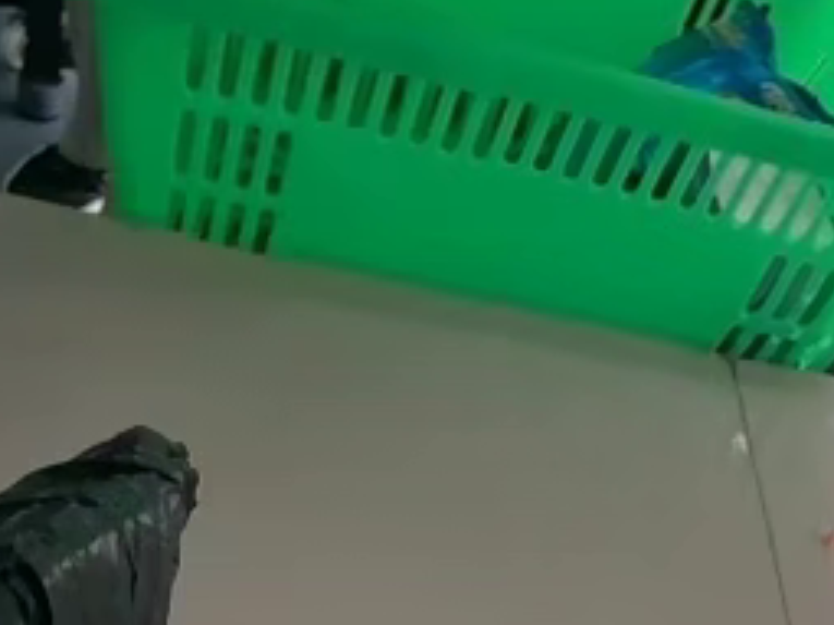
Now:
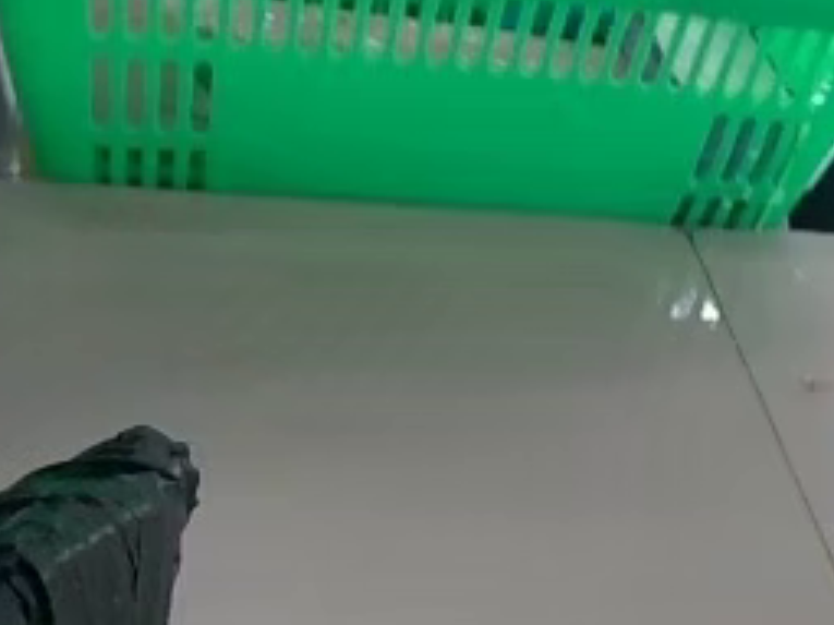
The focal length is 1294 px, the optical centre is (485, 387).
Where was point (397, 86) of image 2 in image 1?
[467, 182]
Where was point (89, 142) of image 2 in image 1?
[168, 189]
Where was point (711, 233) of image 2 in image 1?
[754, 367]
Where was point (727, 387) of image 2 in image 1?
[737, 528]
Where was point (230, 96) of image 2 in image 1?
[306, 166]
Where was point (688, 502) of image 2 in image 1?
out of view
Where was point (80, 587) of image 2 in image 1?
on the gripper
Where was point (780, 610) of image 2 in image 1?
out of view
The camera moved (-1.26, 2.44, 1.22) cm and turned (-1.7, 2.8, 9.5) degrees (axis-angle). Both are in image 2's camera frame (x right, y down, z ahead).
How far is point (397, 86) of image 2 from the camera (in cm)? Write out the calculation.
In image 1: (467, 182)
Lens distortion: small
Without the rotation = (467, 182) rotated by (1.7, -2.8, -9.5) degrees = (367, 153)
Parallax in y = 153 − 86 = 67 px
Pixels from centre = 153 − 387 = -234 px
Depth = (focal length × move down − pixels from centre × move ahead) / parallax = (1294 × 2.44 − (-234) × 1.22) / 67 = (3157.36 − (-285.48)) / 67 = 3442.84 / 67 = 51.4 cm
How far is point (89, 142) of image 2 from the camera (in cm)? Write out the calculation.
In image 1: (168, 189)
Lens distortion: small
Without the rotation = (168, 189) rotated by (1.7, -2.8, -9.5) degrees = (67, 208)
Parallax in y = 208 − 142 = 66 px
Pixels from centre = 208 − 387 = -179 px
Depth = (focal length × move down − pixels from centre × move ahead) / parallax = (1294 × 2.44 − (-179) × 1.22) / 66 = (3157.36 − (-218.38)) / 66 = 3375.74 / 66 = 51.1 cm
